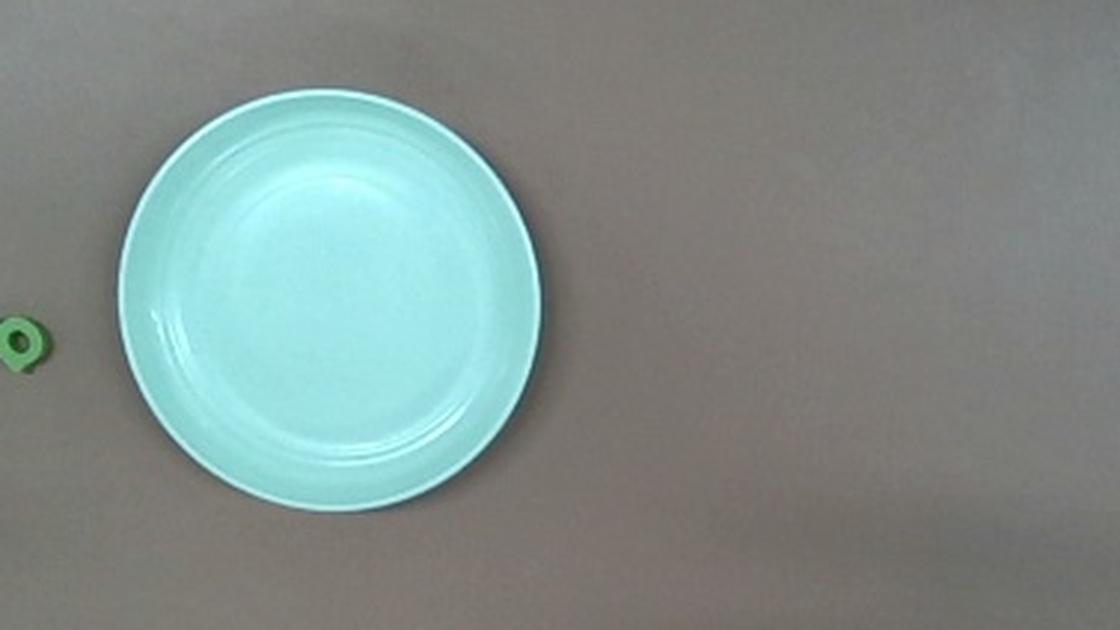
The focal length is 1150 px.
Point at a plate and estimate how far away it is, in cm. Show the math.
Position in the image: (325, 274)
Endpoints: (120, 300), (539, 300)
Size in the image = 539 - 120 = 419 px
Actual size ≈ 19.8 cm
Distance from the camera = focal length * actual size / size in the image = 1150 * 19.8 / 419 = 54.3 cm
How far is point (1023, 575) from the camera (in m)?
0.593
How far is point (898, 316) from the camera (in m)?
0.570
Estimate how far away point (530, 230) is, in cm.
56.1
